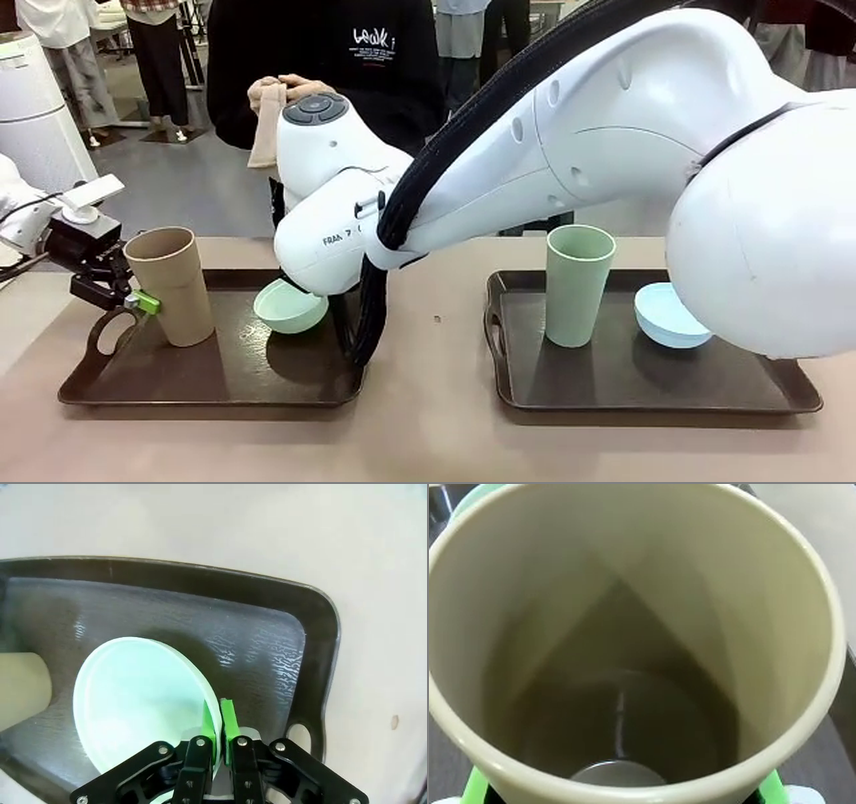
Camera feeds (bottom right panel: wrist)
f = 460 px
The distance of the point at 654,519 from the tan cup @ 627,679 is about 6.8 cm.
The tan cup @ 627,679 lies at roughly 17.3 cm from the camera.
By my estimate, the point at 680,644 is 15.4 cm from the camera.
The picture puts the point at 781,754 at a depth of 7.0 cm.
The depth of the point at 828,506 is 42.4 cm.
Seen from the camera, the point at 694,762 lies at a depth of 17.6 cm.
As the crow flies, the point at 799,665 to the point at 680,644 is 5.6 cm.
